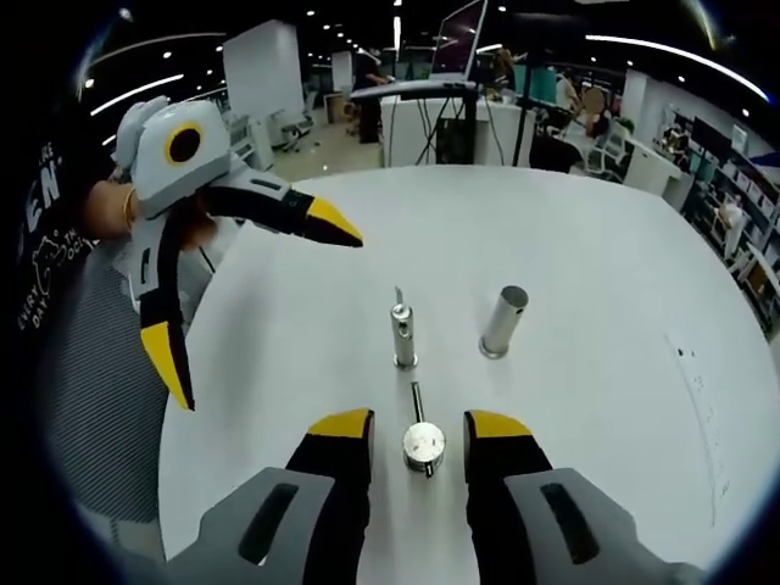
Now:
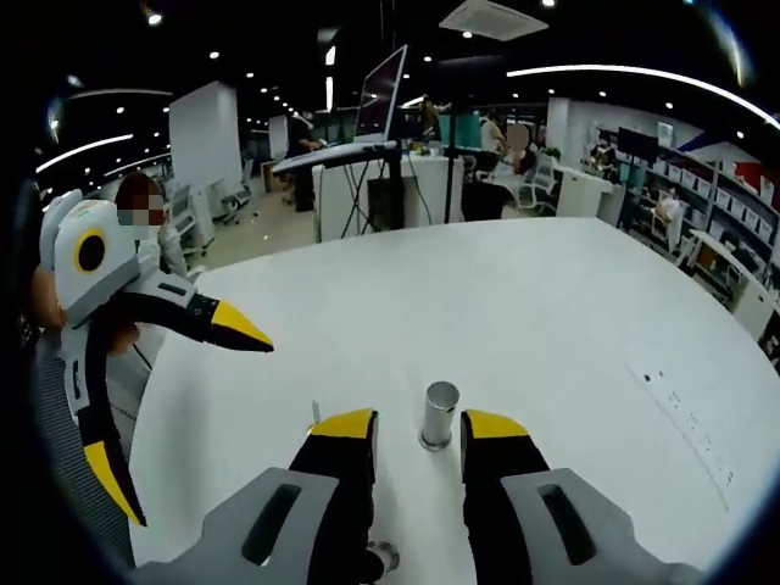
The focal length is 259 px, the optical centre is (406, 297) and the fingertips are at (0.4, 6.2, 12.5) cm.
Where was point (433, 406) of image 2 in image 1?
[504, 307]
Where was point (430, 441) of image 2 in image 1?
[490, 348]
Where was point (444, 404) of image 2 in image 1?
[515, 304]
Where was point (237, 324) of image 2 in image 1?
[331, 218]
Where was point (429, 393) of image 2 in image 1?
[503, 294]
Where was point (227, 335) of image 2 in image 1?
[319, 228]
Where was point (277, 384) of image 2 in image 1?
[348, 283]
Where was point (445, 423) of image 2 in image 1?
[509, 328]
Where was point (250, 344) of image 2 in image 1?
[340, 238]
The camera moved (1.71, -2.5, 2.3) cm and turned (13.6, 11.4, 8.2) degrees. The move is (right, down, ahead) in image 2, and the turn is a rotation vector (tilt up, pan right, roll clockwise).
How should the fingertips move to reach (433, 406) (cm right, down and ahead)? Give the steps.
Match in image 1: (504, 307)
Lens distortion: too large to triangulate
Estimated depth ≈ 13.7 cm
Right of the camera ≈ 1.5 cm
Down from the camera ≈ 6.2 cm
Offset = (right, down, depth) - fingertips = (1.5, 6.2, 13.7) - (0.4, 6.2, 12.5) = (1.1, 0.0, 1.2) cm
Would the fingertips close on that exact spot? maybe
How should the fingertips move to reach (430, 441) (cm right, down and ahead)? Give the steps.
Match in image 1: (490, 348)
Lens distortion: too large to triangulate
Estimated depth ≈ 16.6 cm
Right of the camera ≈ 1.8 cm
Down from the camera ≈ 10.4 cm
Offset = (right, down, depth) - fingertips = (1.8, 10.4, 16.6) - (0.4, 6.2, 12.5) = (1.4, 4.2, 4.1) cm
Would the fingertips close on that exact spot? no
